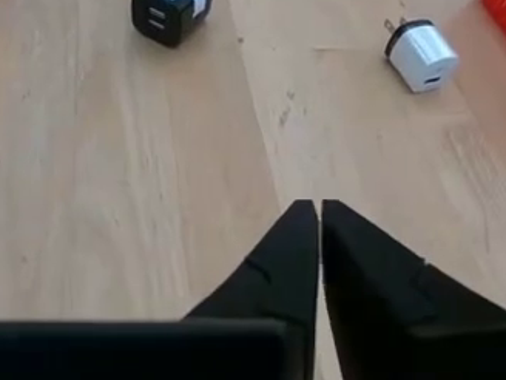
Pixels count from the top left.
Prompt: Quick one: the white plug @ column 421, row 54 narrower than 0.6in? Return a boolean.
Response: False

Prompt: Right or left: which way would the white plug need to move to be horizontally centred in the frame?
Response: left

